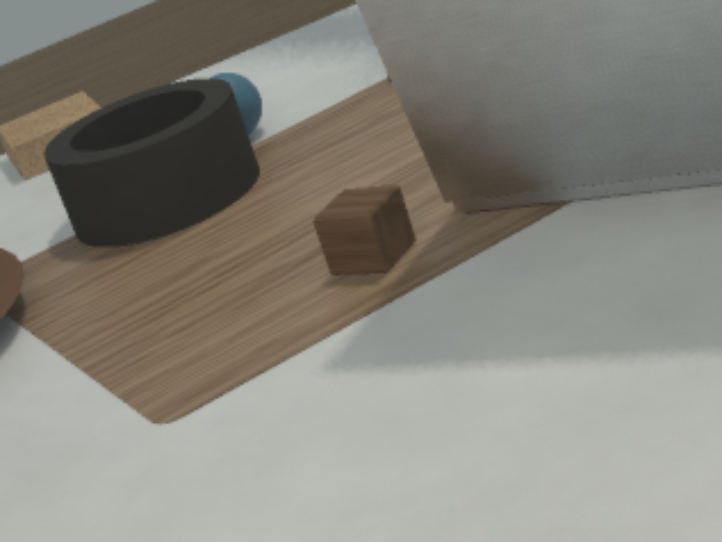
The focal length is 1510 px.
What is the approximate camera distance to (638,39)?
1.939 ft

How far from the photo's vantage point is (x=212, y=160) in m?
0.767

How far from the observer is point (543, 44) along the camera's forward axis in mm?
604

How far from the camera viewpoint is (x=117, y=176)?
753 millimetres

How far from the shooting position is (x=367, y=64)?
93.0 centimetres

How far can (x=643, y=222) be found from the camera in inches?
24.47

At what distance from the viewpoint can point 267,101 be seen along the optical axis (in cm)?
92.6

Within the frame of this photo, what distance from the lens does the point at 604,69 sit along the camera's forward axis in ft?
1.984

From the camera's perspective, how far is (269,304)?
0.653 meters

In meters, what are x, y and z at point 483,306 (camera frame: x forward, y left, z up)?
(0.595, -0.047, -0.014)
